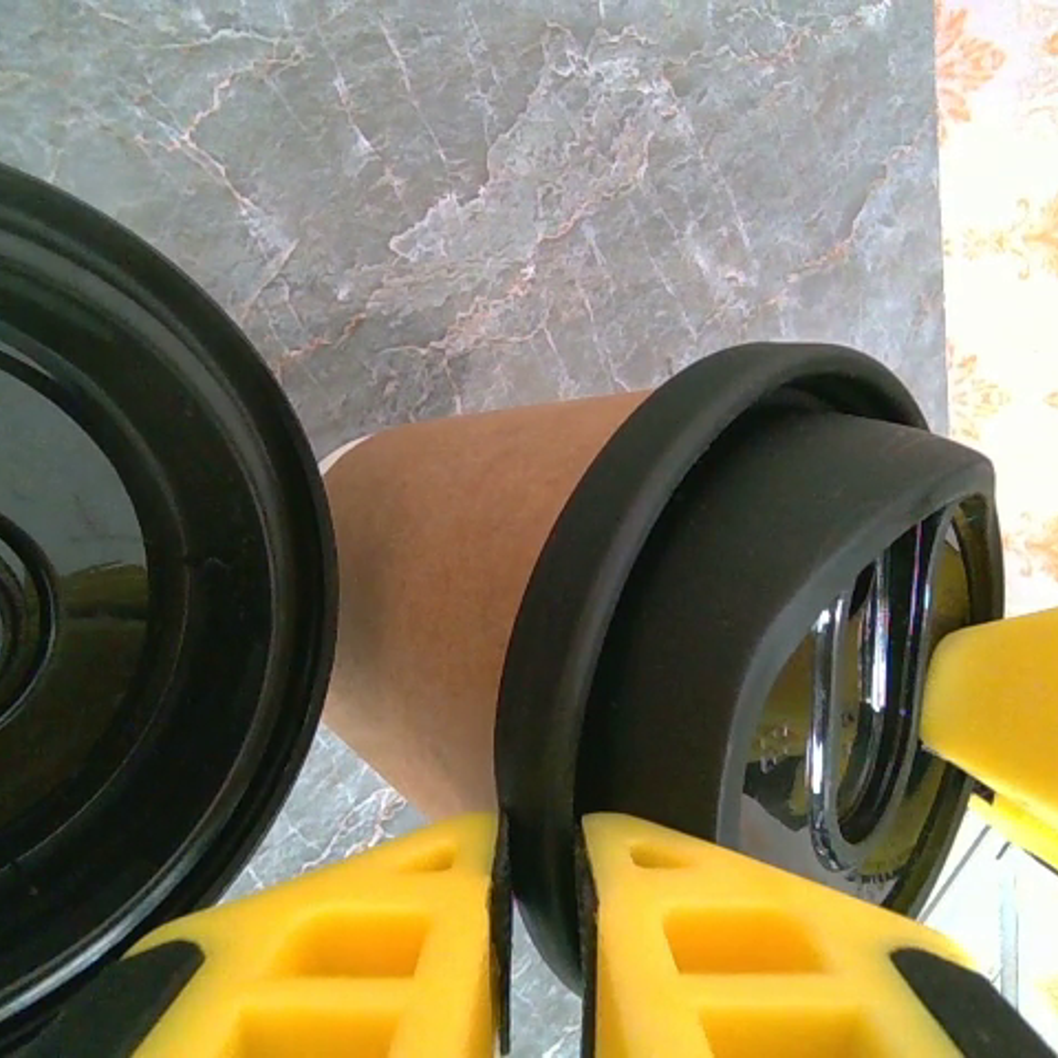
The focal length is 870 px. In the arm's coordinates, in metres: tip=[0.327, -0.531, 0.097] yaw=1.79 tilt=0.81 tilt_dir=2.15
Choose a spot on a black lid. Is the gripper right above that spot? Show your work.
Black lid: pixel (87, 549)
Where the gripper would land: (540, 851)
Gap right in the picture: about -0.028 m
Gap up in the picture: about 0.032 m
Picture right, in the arm's axes = (cos(yaw), sin(yaw)) = (cos(1.79), sin(1.79)) = (-0.217, 0.976)
Picture up, in the arm's axes = (-sin(yaw), cos(yaw)) = (-0.976, -0.217)
Move = gap right * picture right + gap up * picture up = -0.028 * (-0.217, 0.976) + 0.032 * (-0.976, -0.217) = (-0.025, -0.034) m
Target = tip + move = (0.327, -0.531) + (-0.025, -0.034) = (0.302, -0.565) m
Length of the move = sqrt((-0.025)^2 + (-0.034)^2) = 0.042 m
Lined up (within 0.02 m)? 0.042 >= 0.02, so no
